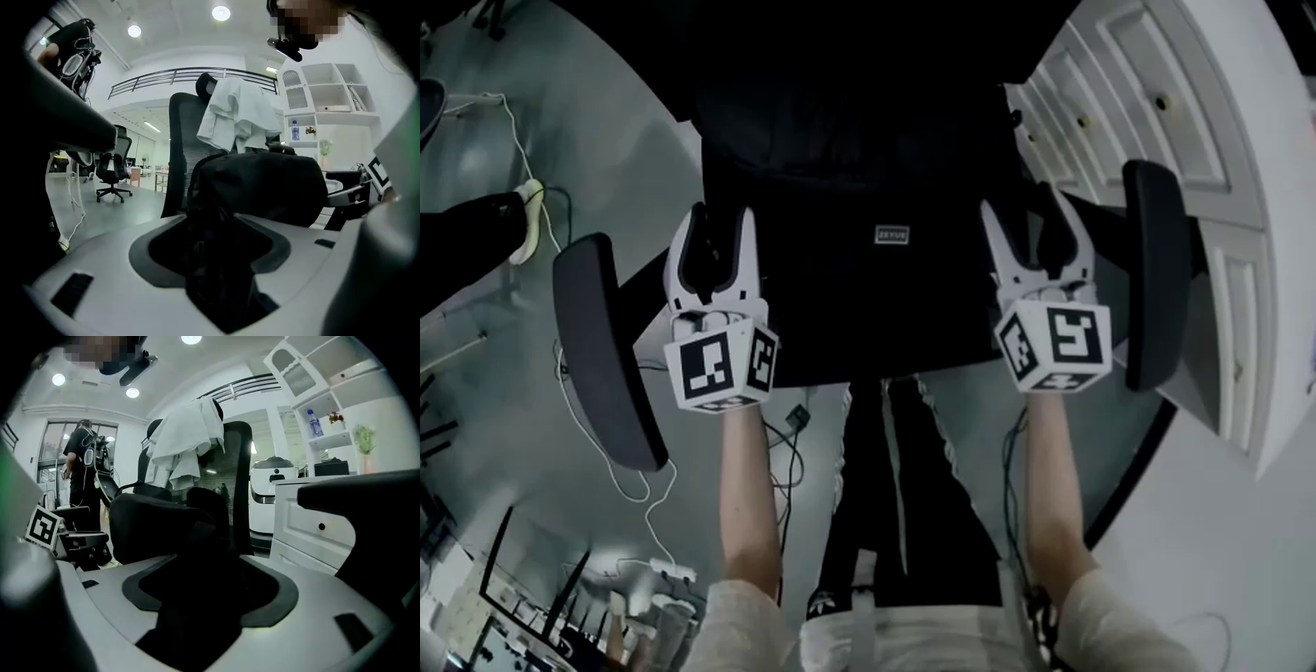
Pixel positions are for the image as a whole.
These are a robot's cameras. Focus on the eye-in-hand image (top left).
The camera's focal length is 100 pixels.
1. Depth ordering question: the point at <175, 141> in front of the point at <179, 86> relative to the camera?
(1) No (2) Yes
2
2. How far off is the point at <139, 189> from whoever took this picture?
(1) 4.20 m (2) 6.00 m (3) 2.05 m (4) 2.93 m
3
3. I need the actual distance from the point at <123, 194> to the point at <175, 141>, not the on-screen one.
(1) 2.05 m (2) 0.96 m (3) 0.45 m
1
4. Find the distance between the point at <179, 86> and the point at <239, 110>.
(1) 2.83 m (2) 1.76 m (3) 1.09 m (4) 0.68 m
1
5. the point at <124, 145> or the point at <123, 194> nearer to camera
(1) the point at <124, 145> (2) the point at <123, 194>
1
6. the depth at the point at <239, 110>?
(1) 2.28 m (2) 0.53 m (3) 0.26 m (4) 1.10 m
3
